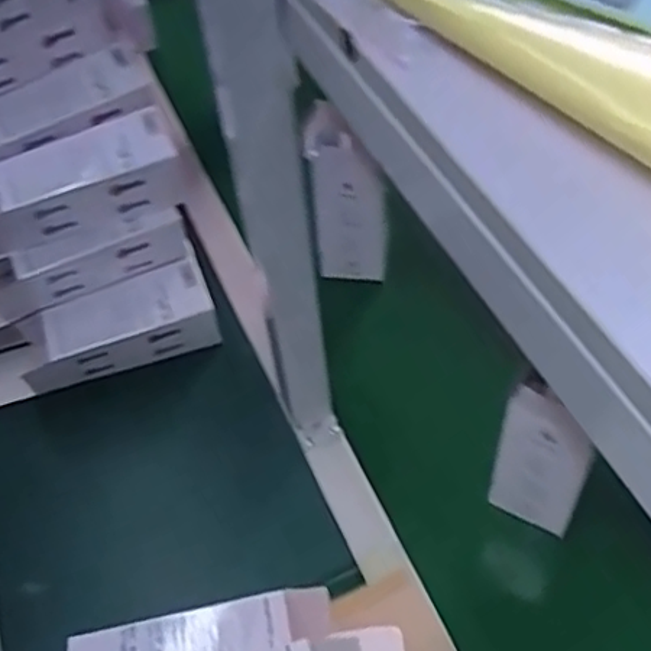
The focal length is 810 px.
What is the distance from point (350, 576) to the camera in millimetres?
715

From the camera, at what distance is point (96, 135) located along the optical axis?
812 millimetres

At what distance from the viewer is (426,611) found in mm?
699

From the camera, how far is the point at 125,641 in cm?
62.3

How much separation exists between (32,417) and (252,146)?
1.282 feet

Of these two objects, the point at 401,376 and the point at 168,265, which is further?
the point at 401,376

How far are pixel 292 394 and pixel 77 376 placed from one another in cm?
23.7

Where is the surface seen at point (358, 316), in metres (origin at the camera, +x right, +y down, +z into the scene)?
(0.039, -0.012, 0.976)

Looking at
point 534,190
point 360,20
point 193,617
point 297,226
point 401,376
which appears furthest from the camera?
point 401,376

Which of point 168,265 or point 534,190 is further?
point 168,265

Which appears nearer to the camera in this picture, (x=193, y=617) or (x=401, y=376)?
(x=193, y=617)

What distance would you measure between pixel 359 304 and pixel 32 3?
47.1cm

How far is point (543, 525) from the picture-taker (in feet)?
2.383

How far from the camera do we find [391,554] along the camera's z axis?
2.365 feet

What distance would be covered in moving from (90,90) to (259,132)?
0.262m

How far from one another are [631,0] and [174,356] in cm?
64.6

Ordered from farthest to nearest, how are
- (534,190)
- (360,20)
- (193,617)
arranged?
(193,617) → (360,20) → (534,190)

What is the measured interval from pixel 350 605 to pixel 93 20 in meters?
0.651

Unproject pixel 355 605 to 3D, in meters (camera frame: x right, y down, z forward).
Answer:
(0.026, 0.239, 0.703)

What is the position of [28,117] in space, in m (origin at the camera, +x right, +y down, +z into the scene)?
(-0.316, -0.222, 0.870)

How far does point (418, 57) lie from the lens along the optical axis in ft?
1.179

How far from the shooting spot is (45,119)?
2.814ft

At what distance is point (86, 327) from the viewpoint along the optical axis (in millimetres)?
888
